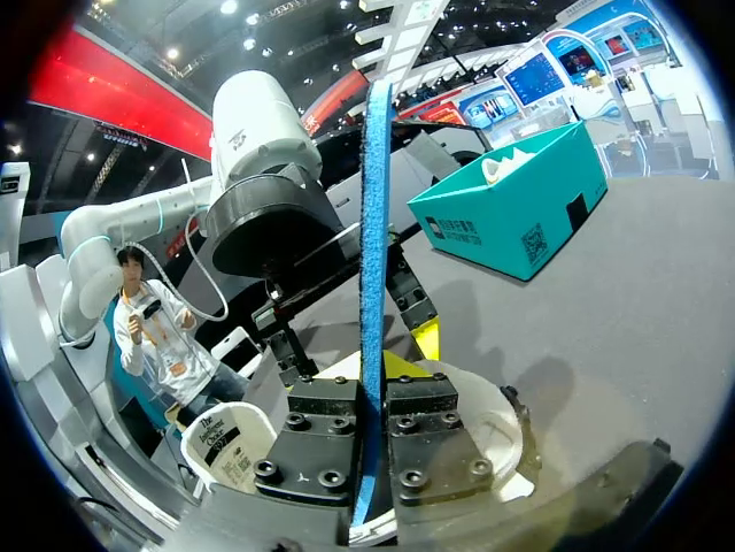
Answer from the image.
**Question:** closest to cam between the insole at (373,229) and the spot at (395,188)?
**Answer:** the insole at (373,229)

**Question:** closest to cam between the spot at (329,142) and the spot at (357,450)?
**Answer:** the spot at (357,450)

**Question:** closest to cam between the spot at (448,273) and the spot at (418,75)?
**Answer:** the spot at (448,273)

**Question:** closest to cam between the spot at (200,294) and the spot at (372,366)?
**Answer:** the spot at (372,366)

